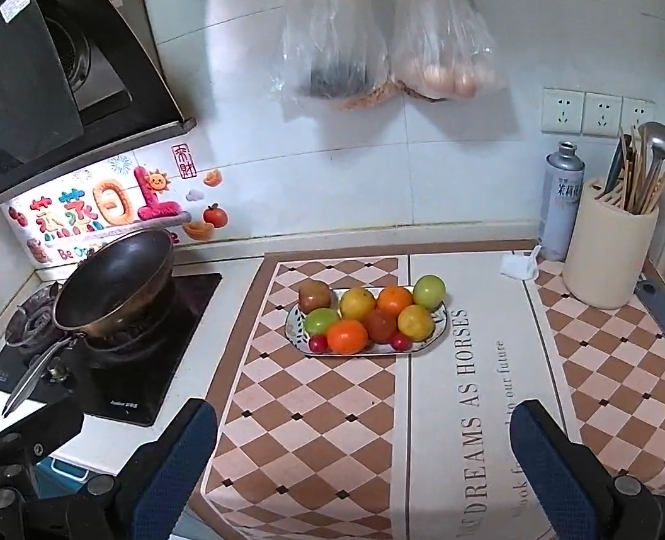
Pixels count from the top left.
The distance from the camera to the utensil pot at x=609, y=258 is 52.9cm.
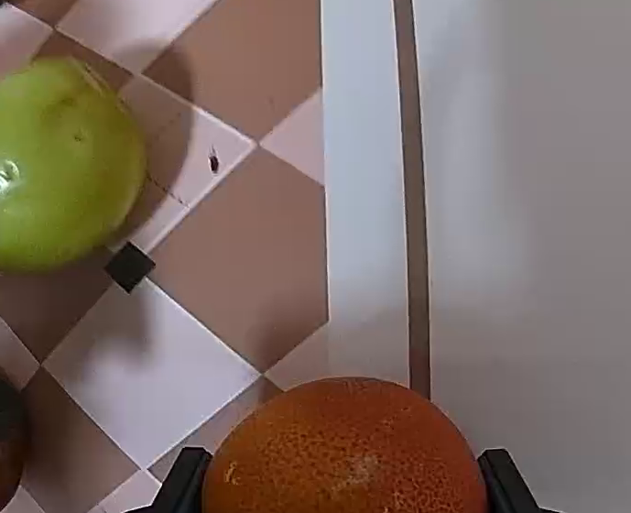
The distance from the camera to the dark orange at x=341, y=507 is 8.4cm.
